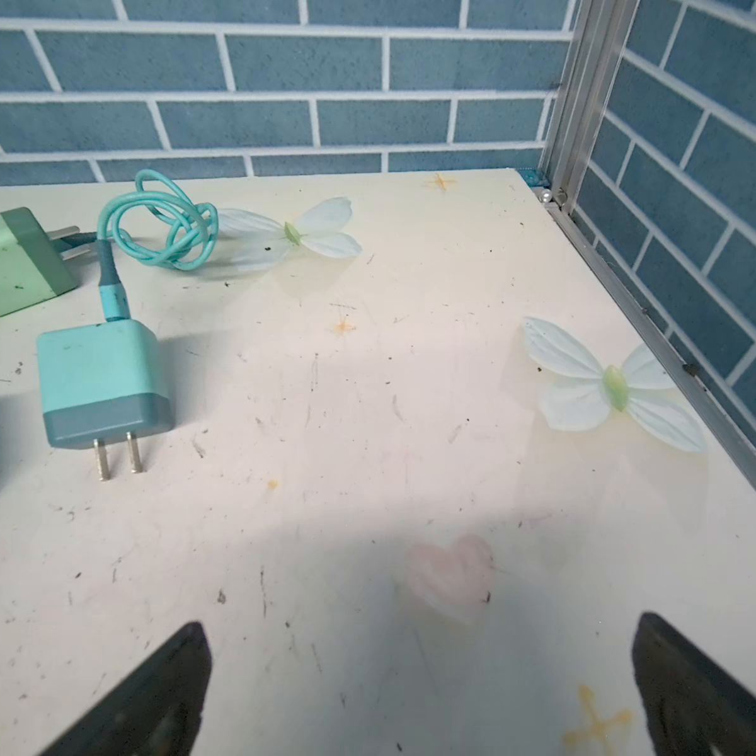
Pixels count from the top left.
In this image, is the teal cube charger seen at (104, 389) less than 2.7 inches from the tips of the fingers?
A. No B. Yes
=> A
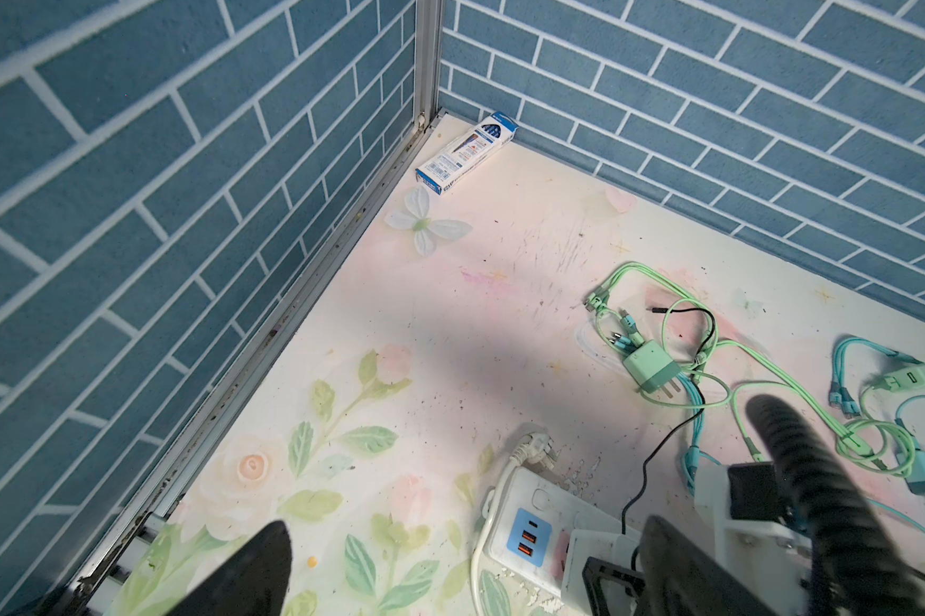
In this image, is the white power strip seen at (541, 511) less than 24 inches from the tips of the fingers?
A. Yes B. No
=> A
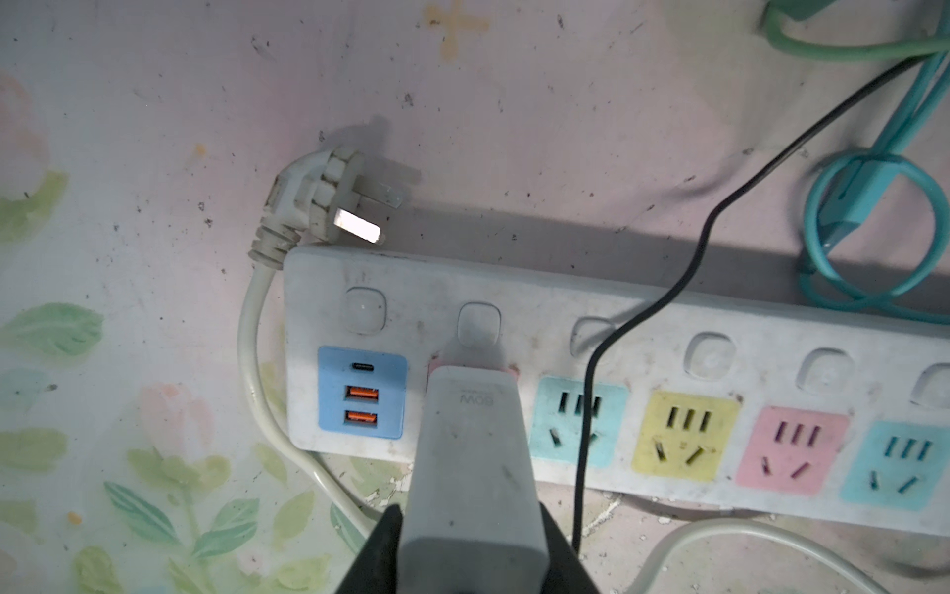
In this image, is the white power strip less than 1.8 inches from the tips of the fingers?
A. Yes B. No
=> B
